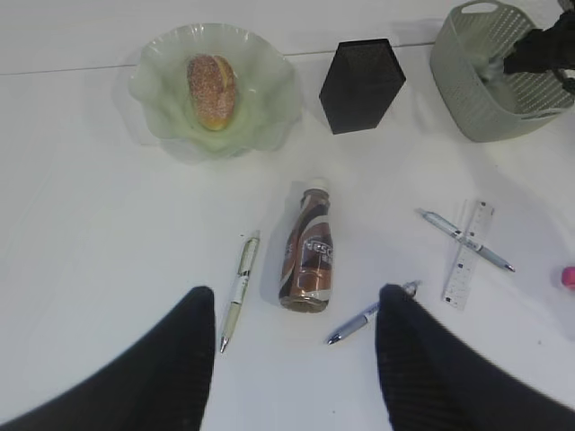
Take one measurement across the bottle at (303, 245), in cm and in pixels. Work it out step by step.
True size ≈ 5.5 cm
Edges: (286, 244), (332, 249)
Apparent size = √((332 − 286)² + (249 − 244)²) = 46 px
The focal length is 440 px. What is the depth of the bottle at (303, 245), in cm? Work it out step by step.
Distance = focal length × true size ÷ apparent size = 440 × 5.5 ÷ 46 = 52.6 cm
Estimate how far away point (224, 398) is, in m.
0.469
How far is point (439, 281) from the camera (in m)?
0.573
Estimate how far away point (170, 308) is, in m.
0.498
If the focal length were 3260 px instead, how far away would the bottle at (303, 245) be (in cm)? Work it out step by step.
Distance = focal length × true size ÷ apparent size = 3260 × 5.5 ÷ 46 = 389.8 cm
